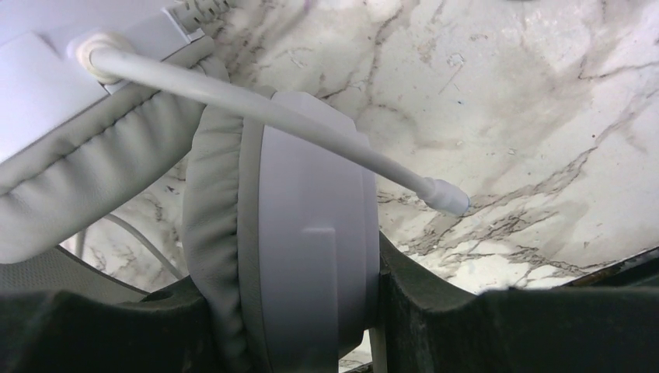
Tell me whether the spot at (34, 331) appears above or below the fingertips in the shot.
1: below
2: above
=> 1
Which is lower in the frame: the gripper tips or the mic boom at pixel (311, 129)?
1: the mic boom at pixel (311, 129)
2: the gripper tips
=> 2
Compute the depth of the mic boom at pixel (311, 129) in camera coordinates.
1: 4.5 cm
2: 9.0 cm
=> 2
